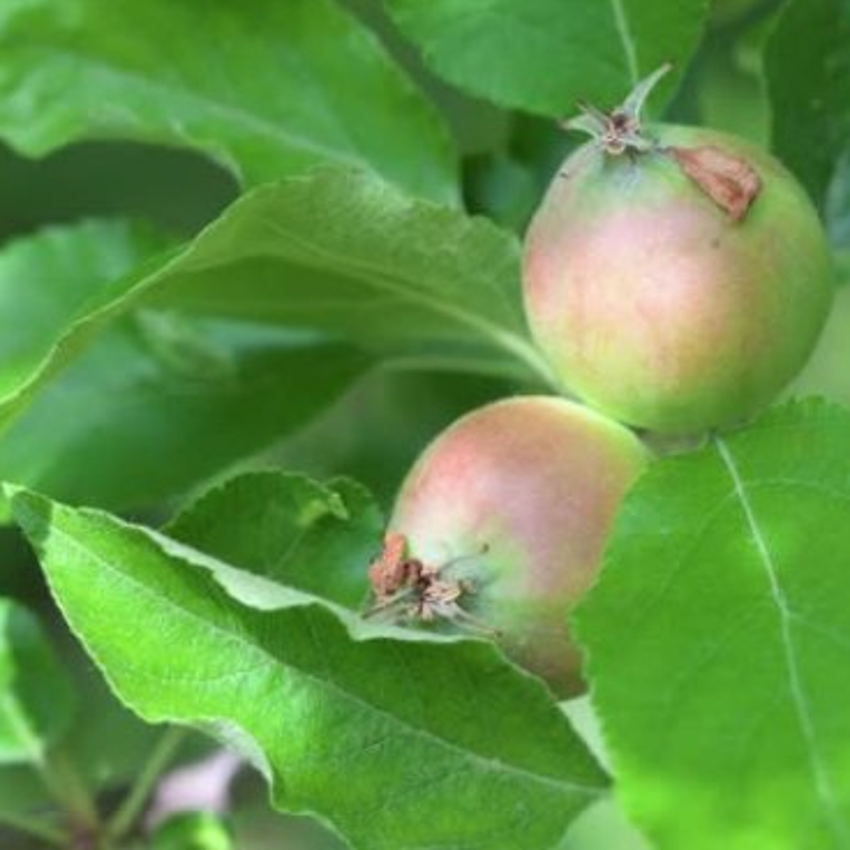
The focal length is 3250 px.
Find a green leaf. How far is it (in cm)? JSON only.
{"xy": [271, 282], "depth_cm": 33.3}
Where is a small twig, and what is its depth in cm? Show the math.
Position in the image: (146, 781)
Opposite edges: (112, 837), (179, 726)
Size in the image = sqrt((179 - 112)**2 + (837 - 726)**2) = 130 px
True size ~ 1.5 cm
Distance from the camera = focal length * true size / size in the image = 3250 * 1.5 / 130 = 37.5 cm
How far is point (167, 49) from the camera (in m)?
0.358
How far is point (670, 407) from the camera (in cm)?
30.7
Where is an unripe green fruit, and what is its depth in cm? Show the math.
Position in the image: (675, 280)
Opposite edges: (530, 227), (818, 333)
Size in the image = sqrt((818 - 530)**2 + (333 - 227)**2) = 307 px
True size ~ 2.9 cm
Distance from the camera = focal length * true size / size in the image = 3250 * 2.9 / 307 = 30.7 cm
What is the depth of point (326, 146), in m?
0.360
